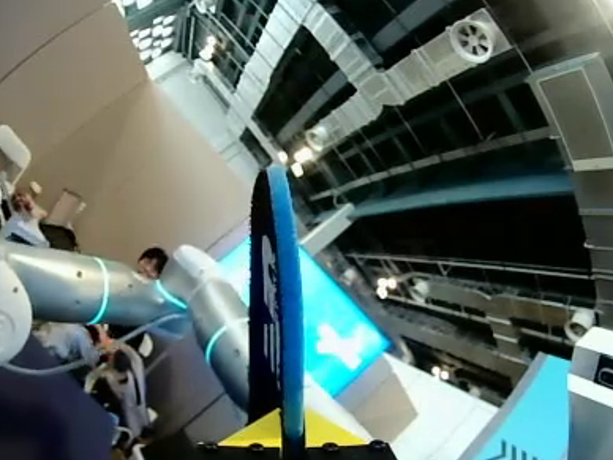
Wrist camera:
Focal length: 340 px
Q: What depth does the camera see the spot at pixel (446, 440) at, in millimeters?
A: 2261 millimeters.
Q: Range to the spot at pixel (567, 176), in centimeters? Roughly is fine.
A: It's roughly 387 centimeters from the lens.
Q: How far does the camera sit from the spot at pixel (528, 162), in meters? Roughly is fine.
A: 4.39 meters.
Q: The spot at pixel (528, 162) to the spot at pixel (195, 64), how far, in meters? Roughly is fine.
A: I'd say 7.73 meters.
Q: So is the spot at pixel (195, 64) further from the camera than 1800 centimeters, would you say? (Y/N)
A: N.
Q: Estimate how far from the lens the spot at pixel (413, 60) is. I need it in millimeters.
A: It's roughly 4016 millimeters from the lens.
